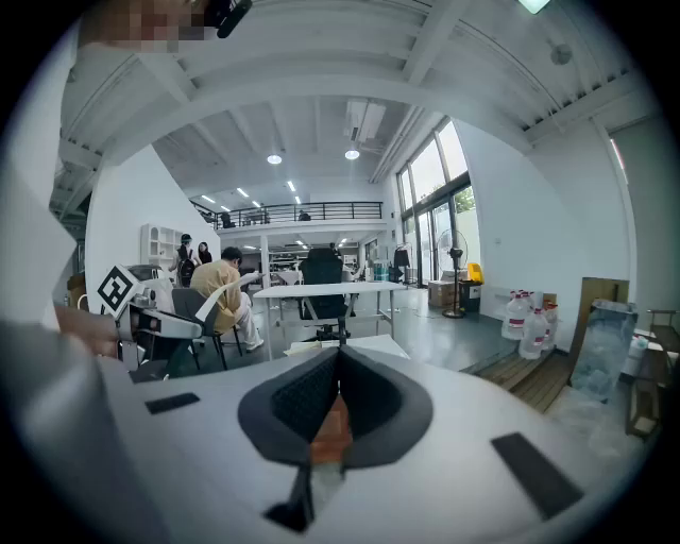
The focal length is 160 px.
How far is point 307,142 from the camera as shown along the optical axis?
191.11 inches

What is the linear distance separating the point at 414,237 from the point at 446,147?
9.251ft

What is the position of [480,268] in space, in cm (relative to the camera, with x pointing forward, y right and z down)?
(226.0, 247.6, -1.5)

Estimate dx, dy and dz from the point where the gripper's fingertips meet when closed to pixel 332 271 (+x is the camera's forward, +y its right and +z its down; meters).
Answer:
(1.810, -0.074, -0.025)

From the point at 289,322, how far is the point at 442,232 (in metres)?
4.13

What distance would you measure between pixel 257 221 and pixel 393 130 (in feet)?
20.87

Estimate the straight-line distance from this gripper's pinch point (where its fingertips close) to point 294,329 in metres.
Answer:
2.35

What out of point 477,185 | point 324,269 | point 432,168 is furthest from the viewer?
point 432,168

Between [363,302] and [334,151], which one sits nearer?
[363,302]

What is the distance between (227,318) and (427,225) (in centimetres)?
496.2

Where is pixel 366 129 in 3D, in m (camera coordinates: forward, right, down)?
(3.910, 0.826, -4.245)

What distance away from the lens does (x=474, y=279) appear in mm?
2415

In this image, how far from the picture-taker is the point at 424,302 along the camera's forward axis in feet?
10.69

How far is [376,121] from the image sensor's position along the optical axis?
3609 millimetres

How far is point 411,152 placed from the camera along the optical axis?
4.25 metres

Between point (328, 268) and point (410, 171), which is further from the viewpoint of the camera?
point (410, 171)

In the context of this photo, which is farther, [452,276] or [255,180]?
[255,180]

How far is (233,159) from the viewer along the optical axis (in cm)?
496.5

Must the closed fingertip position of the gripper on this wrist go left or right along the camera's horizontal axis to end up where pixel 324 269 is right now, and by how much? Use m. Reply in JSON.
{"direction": "left", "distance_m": 0.162}

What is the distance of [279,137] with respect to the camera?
4.56m

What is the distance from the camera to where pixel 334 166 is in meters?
5.89

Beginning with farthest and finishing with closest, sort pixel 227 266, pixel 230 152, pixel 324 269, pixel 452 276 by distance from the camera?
pixel 230 152 → pixel 452 276 → pixel 324 269 → pixel 227 266

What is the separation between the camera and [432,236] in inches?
158.41

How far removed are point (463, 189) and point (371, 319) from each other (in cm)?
359.4

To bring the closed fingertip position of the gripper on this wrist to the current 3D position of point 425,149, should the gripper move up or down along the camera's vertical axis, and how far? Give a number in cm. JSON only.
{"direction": "up", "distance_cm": 364.4}

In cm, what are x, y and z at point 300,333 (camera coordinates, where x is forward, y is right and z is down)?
(209.9, -53.4, 88.6)

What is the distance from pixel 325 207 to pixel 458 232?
16.749 ft
